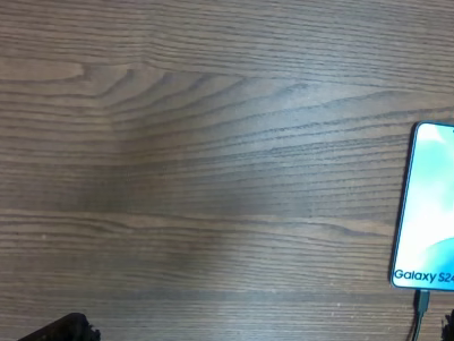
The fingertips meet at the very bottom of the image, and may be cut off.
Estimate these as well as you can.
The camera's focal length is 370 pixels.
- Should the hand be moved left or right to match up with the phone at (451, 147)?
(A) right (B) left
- A
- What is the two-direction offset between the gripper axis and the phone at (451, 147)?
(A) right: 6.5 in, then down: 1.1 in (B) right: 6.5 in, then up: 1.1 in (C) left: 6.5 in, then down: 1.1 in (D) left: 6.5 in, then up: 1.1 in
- A
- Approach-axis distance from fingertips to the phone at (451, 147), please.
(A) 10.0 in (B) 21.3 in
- A
